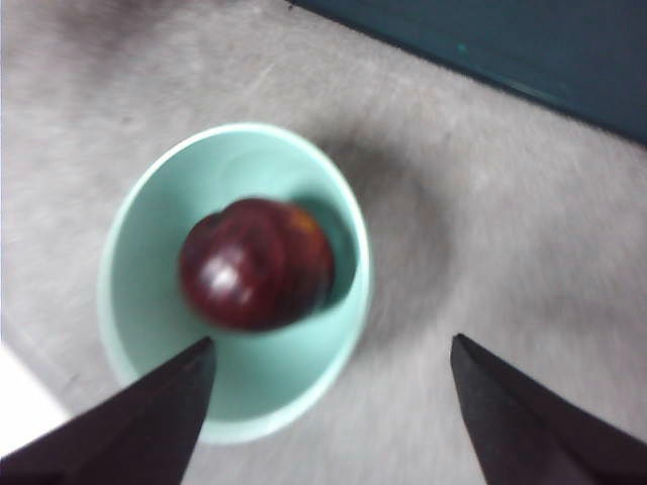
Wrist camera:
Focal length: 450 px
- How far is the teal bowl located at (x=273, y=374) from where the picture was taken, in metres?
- I'd say 0.195 m.
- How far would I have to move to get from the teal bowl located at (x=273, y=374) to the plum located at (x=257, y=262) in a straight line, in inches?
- approx 2.2 in
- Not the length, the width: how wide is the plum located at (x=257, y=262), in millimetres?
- Around 61 mm, I'd say.
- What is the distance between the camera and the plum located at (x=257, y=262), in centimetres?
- About 16.7 cm.
